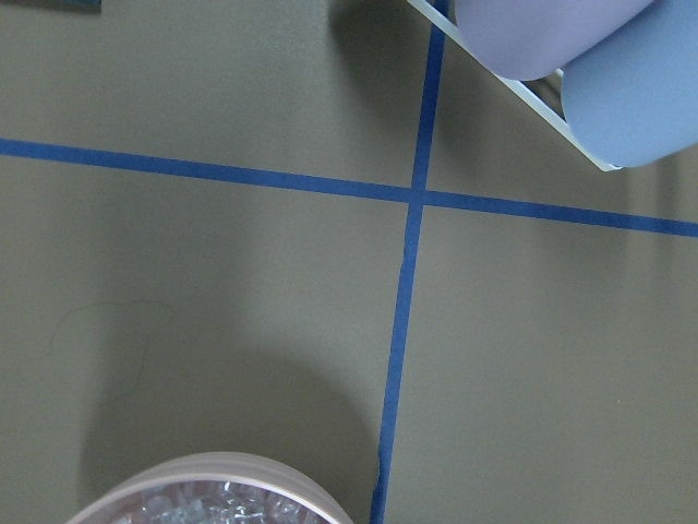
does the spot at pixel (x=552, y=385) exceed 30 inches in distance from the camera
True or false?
False.

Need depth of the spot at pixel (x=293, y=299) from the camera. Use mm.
Roughly 340 millimetres.

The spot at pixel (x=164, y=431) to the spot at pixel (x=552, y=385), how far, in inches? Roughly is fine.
Roughly 11 inches.

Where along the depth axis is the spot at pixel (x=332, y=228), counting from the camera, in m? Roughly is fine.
Roughly 0.34 metres.

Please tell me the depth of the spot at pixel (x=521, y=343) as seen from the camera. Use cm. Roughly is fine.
Roughly 35 centimetres.

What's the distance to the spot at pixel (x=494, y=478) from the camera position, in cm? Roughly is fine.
Roughly 36 centimetres.

